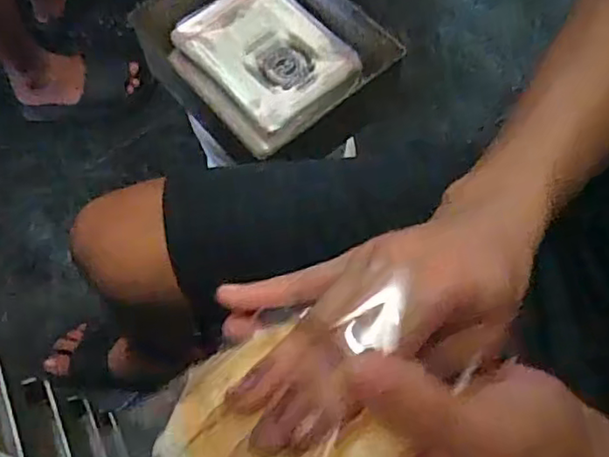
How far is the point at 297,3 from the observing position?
30.40 inches

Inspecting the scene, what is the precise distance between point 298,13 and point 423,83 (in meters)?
0.546

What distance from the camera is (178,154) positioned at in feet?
3.711

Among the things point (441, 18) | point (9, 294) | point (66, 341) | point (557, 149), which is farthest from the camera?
point (441, 18)

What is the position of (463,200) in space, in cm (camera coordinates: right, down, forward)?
(8.7, -1.5, 34.4)

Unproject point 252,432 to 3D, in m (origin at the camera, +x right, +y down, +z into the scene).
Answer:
(-0.020, 0.079, 0.244)

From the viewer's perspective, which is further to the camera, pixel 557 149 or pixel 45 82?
pixel 45 82

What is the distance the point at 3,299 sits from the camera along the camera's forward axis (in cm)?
106.3

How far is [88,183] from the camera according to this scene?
3.706 ft

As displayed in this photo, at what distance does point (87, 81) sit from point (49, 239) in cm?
30.7

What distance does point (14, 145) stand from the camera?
1140 millimetres

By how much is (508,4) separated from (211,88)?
0.818m

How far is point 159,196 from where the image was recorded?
522mm

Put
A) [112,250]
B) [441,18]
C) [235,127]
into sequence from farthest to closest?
[441,18]
[235,127]
[112,250]

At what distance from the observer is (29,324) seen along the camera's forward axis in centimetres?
103.9

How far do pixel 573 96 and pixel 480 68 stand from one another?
3.135 ft

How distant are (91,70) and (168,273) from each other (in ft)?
2.559

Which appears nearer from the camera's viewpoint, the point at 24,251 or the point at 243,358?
the point at 243,358

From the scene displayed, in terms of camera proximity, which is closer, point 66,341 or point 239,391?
point 239,391

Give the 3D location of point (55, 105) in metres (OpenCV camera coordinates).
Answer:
(-0.467, -0.231, 1.152)

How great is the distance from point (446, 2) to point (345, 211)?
879mm

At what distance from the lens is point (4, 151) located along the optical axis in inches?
44.77

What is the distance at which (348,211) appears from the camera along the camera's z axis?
615mm
